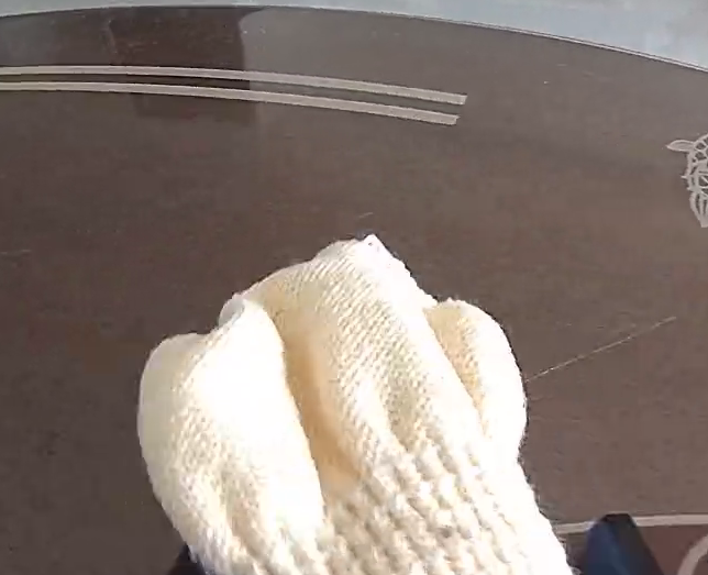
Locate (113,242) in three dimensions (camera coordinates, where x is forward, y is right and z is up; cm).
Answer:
(18.5, -6.8, 1.4)

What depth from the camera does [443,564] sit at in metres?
0.086

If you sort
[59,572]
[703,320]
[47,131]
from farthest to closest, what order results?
[47,131] → [703,320] → [59,572]

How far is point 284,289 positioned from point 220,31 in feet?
0.654

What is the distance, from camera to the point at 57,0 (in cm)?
184.5

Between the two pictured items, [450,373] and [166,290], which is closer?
[450,373]

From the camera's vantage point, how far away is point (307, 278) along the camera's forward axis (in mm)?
113

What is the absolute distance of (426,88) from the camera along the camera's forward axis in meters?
0.225

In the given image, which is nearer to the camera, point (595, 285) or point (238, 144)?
point (595, 285)

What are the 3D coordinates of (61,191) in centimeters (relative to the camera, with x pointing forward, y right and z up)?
(20.5, -9.5, 3.3)

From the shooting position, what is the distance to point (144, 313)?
16.5cm

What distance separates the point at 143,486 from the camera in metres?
0.132

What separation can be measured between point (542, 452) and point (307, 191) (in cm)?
10.0

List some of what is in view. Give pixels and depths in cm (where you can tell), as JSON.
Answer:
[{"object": "cream knitted glove", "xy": [360, 498], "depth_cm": 9.2}, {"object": "patterned glass table", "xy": [96, 212]}]

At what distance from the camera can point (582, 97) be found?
0.218 m

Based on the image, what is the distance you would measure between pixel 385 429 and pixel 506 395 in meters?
0.021

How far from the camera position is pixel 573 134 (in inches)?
8.01

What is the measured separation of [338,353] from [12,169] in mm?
174
